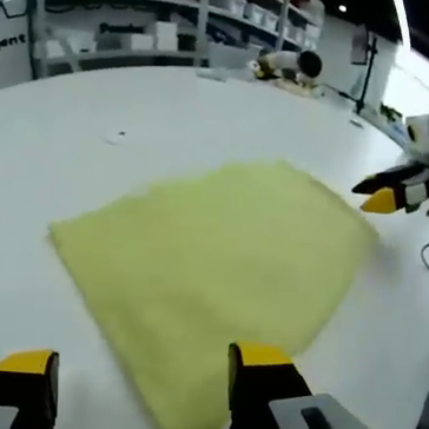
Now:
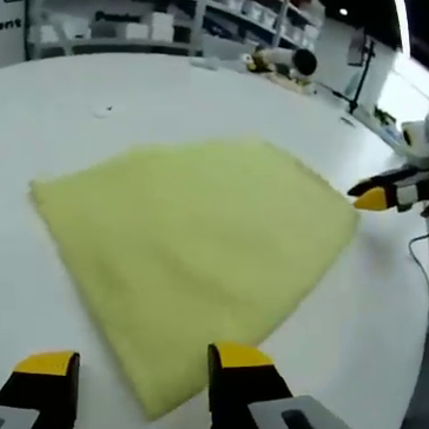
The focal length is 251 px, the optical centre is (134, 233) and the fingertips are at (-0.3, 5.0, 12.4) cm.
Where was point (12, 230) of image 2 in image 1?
[32, 275]
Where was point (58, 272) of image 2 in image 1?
[80, 315]
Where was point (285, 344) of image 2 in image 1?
[305, 370]
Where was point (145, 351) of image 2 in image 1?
[168, 388]
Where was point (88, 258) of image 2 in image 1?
[110, 301]
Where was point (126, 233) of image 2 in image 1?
[147, 275]
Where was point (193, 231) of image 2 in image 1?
[213, 267]
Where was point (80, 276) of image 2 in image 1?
[103, 318]
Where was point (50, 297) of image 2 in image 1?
[73, 340]
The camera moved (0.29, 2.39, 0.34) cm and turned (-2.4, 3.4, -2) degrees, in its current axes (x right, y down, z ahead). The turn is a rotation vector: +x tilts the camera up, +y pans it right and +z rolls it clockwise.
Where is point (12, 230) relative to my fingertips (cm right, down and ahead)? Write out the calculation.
Match in image 1: (32, 275)
Lens distortion: too large to triangulate
Estimated depth: about 19.2 cm
Right of the camera: about -10.2 cm
Down from the camera: about -0.3 cm
Offset = (right, down, depth) - fingertips = (-10.2, -0.3, 19.2) - (-0.3, 5.0, 12.4) = (-9.9, -5.3, 6.8) cm
Would the fingertips close on that exact spot? no
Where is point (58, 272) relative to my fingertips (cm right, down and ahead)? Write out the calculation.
Match in image 1: (80, 315)
Lens distortion: too large to triangulate
Estimated depth: about 17.2 cm
Right of the camera: about -5.4 cm
Down from the camera: about 2.8 cm
Offset = (right, down, depth) - fingertips = (-5.4, 2.8, 17.2) - (-0.3, 5.0, 12.4) = (-5.1, -2.2, 4.8) cm
Would the fingertips close on that exact spot? no
